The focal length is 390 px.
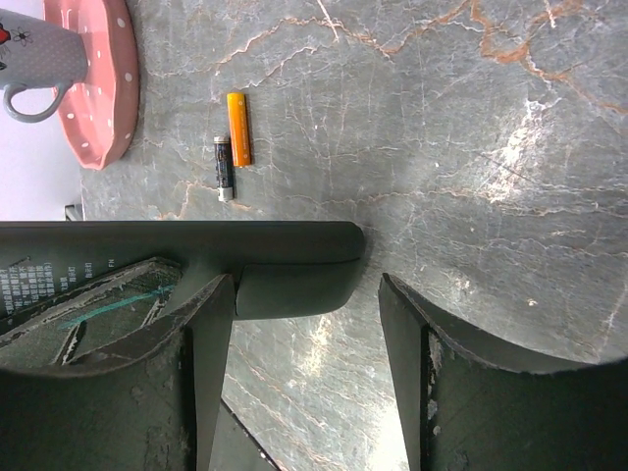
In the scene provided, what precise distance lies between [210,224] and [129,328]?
0.160 ft

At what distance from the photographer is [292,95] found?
0.665 feet

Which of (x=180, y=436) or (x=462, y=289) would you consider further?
(x=462, y=289)

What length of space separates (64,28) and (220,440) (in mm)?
415

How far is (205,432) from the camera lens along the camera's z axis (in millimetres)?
104

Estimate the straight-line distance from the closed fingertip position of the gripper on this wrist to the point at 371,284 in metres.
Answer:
0.05

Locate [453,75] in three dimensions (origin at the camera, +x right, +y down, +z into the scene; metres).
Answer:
(0.053, -0.060, 0.143)

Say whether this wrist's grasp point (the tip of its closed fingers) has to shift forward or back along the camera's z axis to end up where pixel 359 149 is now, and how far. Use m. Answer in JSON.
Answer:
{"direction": "forward", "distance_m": 0.030}

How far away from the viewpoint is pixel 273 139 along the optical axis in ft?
0.72

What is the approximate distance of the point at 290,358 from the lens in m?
0.25

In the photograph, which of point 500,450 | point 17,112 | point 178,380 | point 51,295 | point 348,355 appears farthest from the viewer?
point 17,112

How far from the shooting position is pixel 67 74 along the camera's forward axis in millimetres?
367

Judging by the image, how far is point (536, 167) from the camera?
0.13 m

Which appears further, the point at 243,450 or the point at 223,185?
the point at 243,450

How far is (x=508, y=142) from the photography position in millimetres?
134

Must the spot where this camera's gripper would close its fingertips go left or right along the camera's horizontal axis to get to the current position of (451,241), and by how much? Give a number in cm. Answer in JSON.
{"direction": "right", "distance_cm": 5.9}

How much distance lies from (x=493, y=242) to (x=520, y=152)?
0.03m

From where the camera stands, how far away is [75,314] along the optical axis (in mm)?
130

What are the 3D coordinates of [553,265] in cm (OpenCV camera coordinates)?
(8.4, 1.0, 13.2)

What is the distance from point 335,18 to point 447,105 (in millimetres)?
70

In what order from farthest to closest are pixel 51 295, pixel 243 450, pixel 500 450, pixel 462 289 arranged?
pixel 243 450 > pixel 462 289 > pixel 51 295 > pixel 500 450

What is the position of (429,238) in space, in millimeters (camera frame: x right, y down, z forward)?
(50, 1, 163)

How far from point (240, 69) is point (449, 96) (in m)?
0.13

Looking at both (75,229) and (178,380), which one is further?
(75,229)

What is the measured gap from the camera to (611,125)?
114mm

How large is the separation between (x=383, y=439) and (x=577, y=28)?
19.9 cm

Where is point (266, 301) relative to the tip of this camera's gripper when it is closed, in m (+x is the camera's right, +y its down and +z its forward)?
(-0.017, 0.009, 0.009)
